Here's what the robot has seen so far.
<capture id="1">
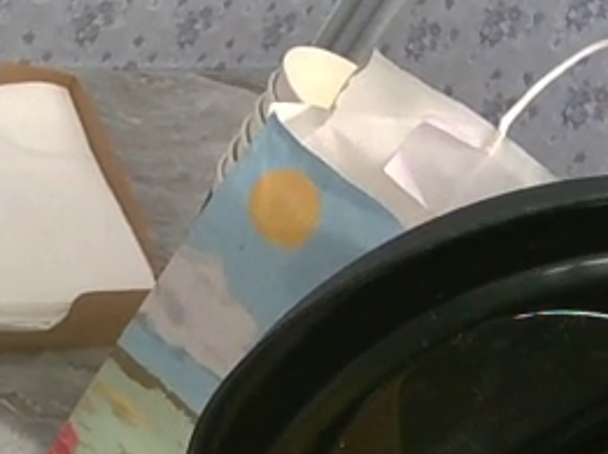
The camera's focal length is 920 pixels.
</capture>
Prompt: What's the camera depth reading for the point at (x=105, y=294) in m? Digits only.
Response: 0.536

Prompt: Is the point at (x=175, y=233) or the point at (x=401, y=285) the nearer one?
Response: point at (x=401, y=285)

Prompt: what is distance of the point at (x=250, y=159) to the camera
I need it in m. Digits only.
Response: 0.351

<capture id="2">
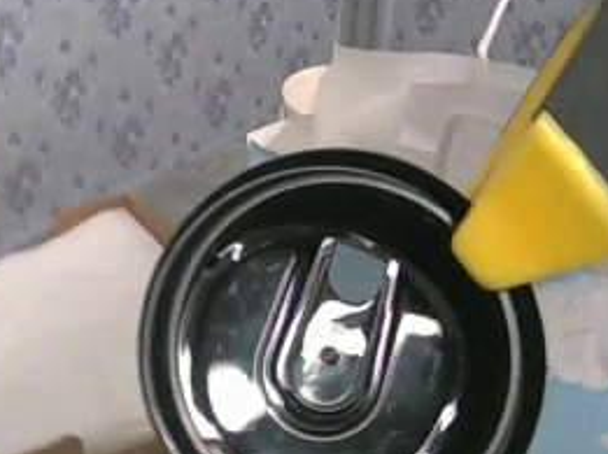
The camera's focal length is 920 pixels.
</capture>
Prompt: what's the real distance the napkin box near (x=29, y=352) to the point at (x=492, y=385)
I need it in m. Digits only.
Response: 0.432

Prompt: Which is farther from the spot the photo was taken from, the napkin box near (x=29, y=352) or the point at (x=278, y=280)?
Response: napkin box near (x=29, y=352)

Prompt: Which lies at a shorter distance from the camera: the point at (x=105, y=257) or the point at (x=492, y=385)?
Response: point at (x=492, y=385)

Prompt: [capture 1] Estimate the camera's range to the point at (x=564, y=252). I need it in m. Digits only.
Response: 0.084

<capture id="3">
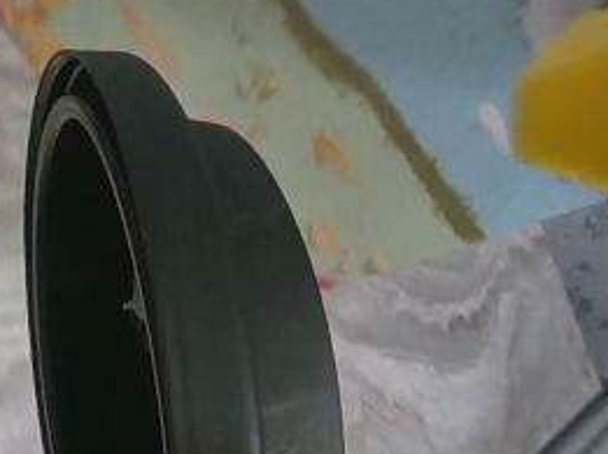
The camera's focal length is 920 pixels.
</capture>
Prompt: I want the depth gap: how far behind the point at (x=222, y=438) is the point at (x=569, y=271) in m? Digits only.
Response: 0.761

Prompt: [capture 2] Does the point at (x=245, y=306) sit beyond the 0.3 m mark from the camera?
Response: No

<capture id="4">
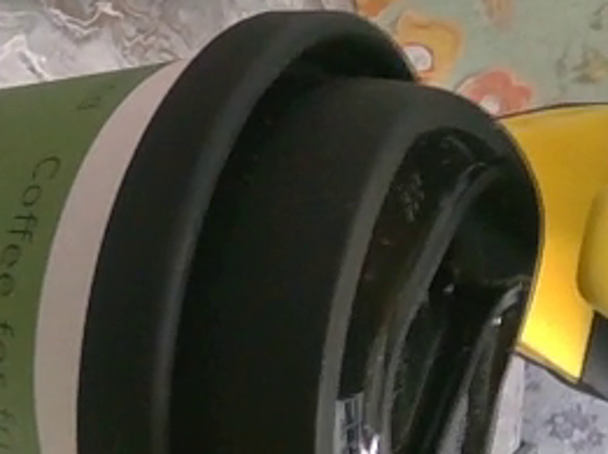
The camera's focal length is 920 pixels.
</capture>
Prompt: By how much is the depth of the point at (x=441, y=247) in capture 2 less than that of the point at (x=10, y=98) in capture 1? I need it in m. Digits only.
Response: 0.418

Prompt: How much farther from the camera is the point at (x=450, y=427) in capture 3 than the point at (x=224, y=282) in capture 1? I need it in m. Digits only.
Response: 0.202

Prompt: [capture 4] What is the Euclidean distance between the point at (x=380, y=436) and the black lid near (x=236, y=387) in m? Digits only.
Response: 0.021

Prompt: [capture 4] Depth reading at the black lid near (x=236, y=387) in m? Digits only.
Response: 0.085

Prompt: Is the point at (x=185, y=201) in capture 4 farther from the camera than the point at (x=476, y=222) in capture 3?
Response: No

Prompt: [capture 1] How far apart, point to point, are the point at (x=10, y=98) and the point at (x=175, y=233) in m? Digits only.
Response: 0.159

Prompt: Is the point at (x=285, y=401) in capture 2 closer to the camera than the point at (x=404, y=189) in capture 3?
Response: Yes

